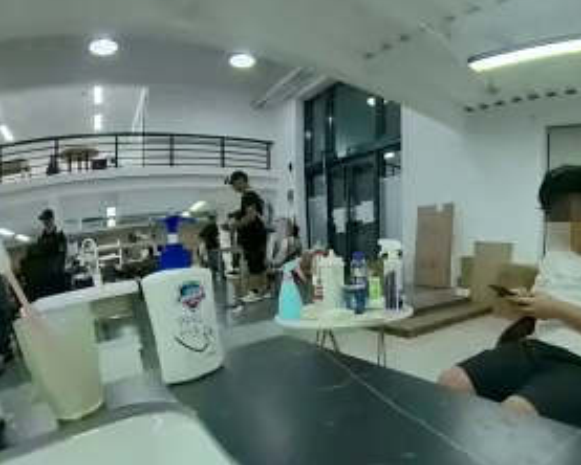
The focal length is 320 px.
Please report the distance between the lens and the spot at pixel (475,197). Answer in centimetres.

about 415 cm

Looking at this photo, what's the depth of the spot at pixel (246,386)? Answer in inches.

about 12 in

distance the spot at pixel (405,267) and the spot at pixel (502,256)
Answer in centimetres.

about 163 cm

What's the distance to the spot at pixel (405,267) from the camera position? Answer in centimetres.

about 495 cm

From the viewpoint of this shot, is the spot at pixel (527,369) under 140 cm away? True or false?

true

